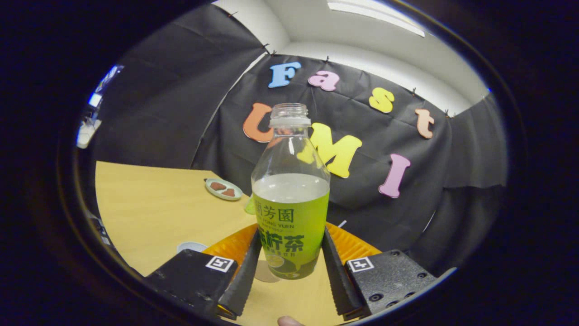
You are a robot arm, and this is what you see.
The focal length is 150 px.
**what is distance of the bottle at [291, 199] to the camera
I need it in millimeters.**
91 millimeters

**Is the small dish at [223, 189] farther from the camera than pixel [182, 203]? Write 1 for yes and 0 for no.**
1

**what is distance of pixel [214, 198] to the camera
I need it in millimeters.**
613 millimeters

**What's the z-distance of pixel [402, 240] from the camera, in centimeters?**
62 centimeters

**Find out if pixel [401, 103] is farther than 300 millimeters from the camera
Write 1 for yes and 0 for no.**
1

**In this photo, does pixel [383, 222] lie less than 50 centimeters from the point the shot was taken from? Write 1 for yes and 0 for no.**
0

